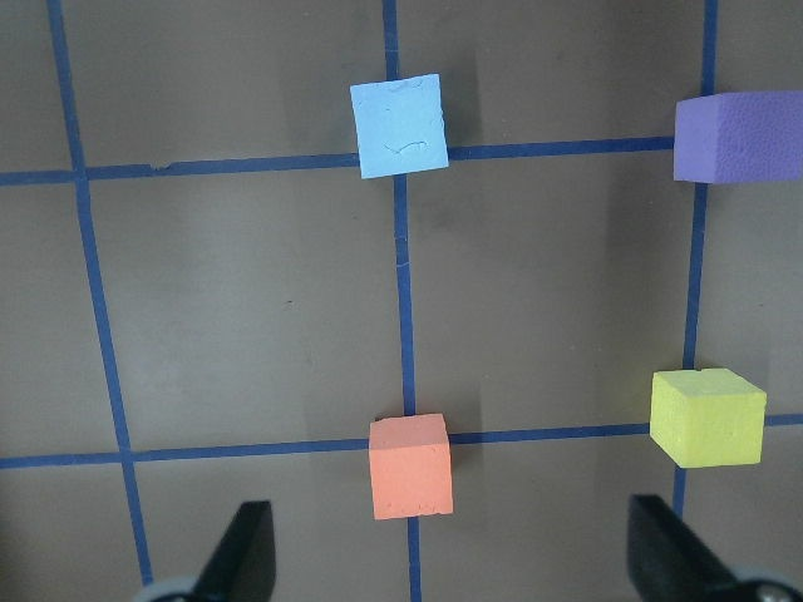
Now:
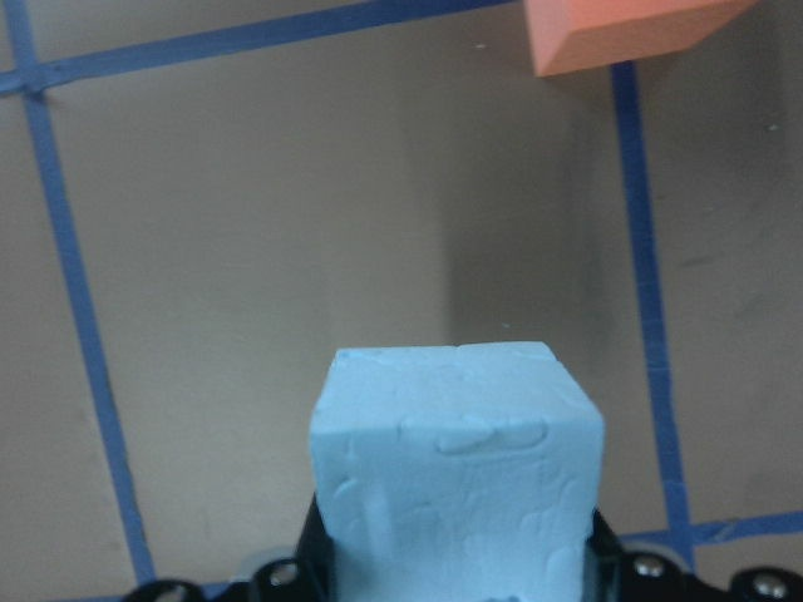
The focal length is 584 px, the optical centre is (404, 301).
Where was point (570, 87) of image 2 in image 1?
out of view
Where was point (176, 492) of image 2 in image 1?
[102, 105]
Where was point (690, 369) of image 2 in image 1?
[410, 52]
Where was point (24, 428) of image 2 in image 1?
[7, 55]
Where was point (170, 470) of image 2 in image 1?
[99, 90]
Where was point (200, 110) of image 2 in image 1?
out of view
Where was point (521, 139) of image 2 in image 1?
out of view
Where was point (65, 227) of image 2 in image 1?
out of view
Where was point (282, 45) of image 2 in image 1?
out of view
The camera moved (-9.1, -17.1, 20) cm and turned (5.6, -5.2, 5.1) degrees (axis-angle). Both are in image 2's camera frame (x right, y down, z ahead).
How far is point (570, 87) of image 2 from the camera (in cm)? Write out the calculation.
In image 1: out of view, so can't triangulate
Estimated depth ≈ 23.4 cm
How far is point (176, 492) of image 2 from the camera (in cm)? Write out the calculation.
In image 1: (102, 105)
Lens distortion: small
Corrected for the turn = (102, 105) rotated by (-5.6, 5.2, -5.1) degrees = (160, 197)
Disparity in y = 197 − 492 = -295 px
Pixels from centre = 197 − 301 = -104 px
Depth = (focal length × move down − pixels from centre × move ahead) / disparity = (584 × (-17.1) − (-104) × 20) / (-295) = (-9986.4 − (-2080)) / (-295) = -7906.4 / (-295) = 26.8 cm
